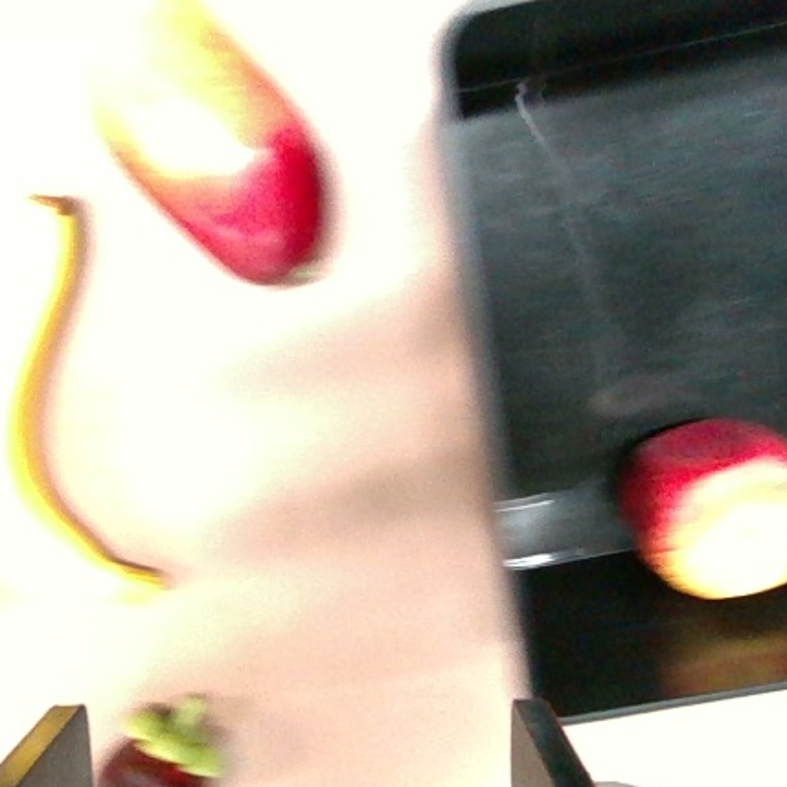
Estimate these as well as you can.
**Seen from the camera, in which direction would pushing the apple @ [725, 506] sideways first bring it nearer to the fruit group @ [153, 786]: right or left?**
left

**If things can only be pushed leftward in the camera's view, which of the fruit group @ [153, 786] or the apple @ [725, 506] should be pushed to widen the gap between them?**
the fruit group

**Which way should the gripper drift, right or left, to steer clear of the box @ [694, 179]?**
left

